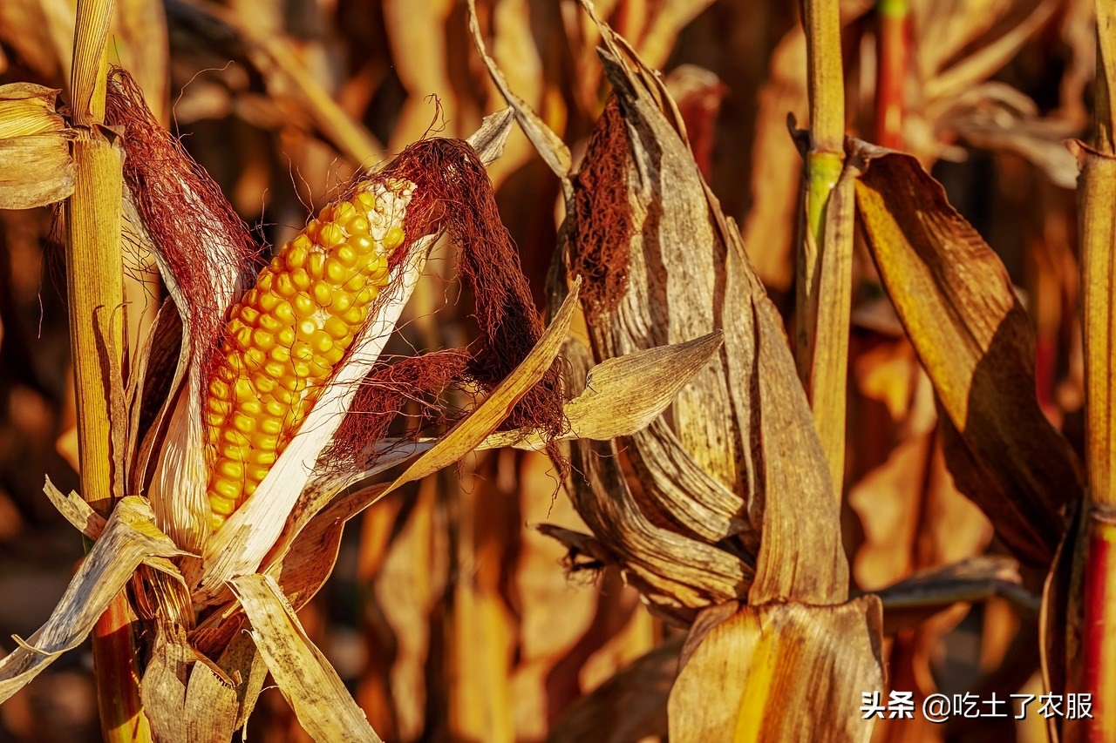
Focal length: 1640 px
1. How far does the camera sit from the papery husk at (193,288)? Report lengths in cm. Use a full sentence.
The papery husk at (193,288) appears at a camera distance of 64.9 centimeters.
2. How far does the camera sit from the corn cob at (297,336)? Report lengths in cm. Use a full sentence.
The corn cob at (297,336) appears at a camera distance of 63.1 centimeters.
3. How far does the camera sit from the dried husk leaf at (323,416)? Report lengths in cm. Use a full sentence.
The dried husk leaf at (323,416) appears at a camera distance of 66.2 centimeters.
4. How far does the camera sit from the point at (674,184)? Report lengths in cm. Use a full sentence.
The point at (674,184) appears at a camera distance of 75.6 centimeters.
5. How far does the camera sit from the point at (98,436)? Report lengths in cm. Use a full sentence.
The point at (98,436) appears at a camera distance of 62.3 centimeters.
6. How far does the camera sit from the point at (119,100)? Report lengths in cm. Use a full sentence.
The point at (119,100) appears at a camera distance of 63.4 centimeters.
